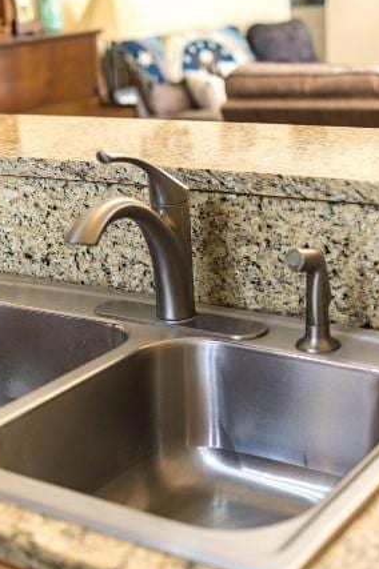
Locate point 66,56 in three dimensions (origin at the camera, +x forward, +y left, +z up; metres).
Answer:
(5.46, 0.66, 1.22)

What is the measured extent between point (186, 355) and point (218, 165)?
10.8 inches

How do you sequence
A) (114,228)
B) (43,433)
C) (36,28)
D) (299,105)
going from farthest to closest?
(36,28)
(299,105)
(114,228)
(43,433)

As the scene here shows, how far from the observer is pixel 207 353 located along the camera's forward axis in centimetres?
133

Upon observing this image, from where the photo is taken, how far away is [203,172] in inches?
55.2

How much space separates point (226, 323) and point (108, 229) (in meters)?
0.26

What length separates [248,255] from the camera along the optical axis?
55.3 inches

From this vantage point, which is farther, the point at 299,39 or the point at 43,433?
the point at 299,39

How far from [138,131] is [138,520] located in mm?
1000

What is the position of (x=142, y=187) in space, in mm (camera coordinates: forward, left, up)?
(1455, 68, 139)

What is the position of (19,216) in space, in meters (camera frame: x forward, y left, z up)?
(1.62, 0.27, 0.11)

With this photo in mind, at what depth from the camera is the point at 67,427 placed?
120cm

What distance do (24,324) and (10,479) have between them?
1.86ft

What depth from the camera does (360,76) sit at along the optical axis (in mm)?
3475

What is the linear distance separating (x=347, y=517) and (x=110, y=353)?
498 mm

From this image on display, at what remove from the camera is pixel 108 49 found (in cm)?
600

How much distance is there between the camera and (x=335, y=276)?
133 cm

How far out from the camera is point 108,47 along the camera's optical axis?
6.01m

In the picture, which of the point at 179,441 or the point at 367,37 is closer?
the point at 179,441

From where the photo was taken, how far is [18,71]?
509 cm

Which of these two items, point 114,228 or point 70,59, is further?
point 70,59

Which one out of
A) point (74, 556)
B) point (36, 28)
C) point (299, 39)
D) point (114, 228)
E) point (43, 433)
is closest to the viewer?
point (74, 556)

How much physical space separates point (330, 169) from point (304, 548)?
650 millimetres
